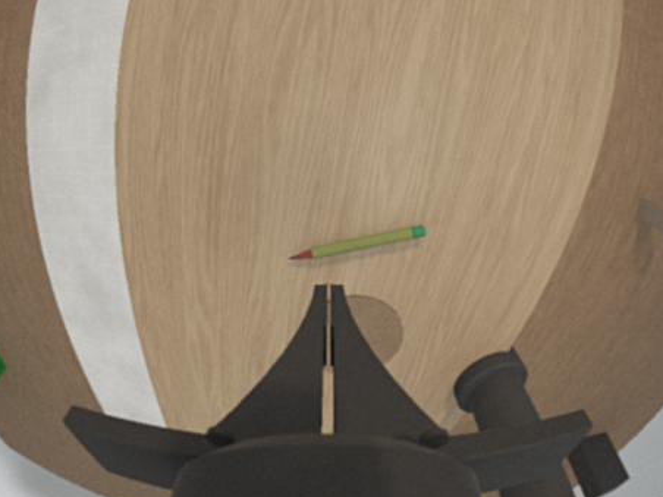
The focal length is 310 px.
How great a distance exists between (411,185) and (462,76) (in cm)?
8.8

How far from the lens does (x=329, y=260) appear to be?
0.787ft

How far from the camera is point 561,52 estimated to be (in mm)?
165

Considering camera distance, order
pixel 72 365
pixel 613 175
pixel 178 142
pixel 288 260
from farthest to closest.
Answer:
pixel 72 365
pixel 613 175
pixel 288 260
pixel 178 142

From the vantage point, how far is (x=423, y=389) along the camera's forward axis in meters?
0.31

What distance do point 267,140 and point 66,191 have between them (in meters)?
0.19

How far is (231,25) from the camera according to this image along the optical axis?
0.16m

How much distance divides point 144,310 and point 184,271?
69 millimetres

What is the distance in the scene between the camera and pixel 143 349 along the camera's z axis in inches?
11.03

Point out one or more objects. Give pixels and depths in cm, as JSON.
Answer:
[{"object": "pen", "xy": [363, 242], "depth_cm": 22.5}]

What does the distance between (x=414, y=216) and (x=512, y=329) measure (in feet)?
0.56

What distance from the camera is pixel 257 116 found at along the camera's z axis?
193 millimetres

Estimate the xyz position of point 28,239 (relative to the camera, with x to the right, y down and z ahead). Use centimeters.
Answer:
(-132.2, -8.4, 91.5)

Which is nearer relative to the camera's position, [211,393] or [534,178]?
[534,178]

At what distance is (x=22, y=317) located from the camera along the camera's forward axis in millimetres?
1097

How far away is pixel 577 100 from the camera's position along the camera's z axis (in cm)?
18.1

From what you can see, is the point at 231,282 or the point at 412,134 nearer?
the point at 412,134

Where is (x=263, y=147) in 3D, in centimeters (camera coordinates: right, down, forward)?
(-4.6, -6.9, 20.2)
